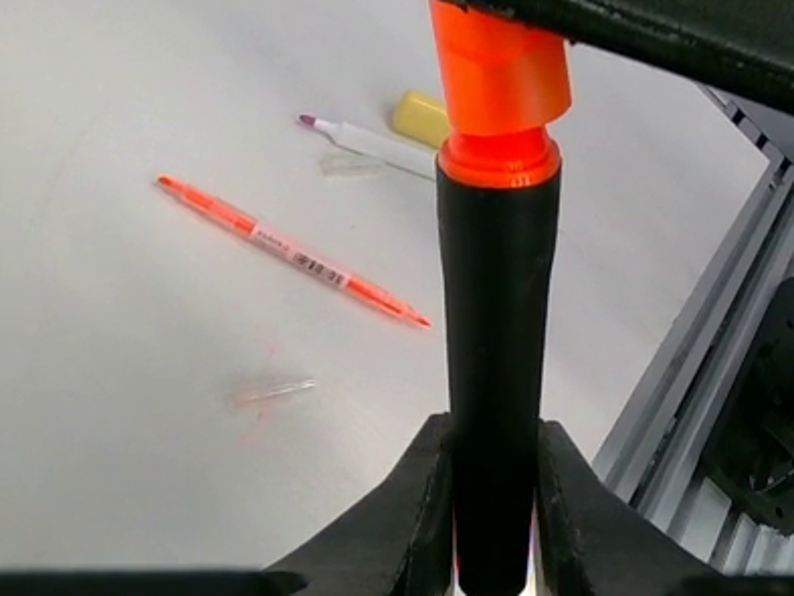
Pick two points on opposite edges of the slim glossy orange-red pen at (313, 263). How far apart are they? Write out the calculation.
Real size ~ 13.9 cm
Edge pixels: (158, 178), (429, 327)
Size in the image = sqrt((429 - 158)**2 + (327 - 178)**2) = 309 px
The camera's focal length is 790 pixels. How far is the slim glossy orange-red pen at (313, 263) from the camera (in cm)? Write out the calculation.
Depth = focal length * real size / size in the image = 790 * 13.9 / 309 = 35.5 cm
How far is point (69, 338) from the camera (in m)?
0.298
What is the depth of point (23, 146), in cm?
32.2
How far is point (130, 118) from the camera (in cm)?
35.3
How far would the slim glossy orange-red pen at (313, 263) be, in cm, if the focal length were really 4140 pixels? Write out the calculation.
Depth = focal length * real size / size in the image = 4140 * 13.9 / 309 = 186.2 cm
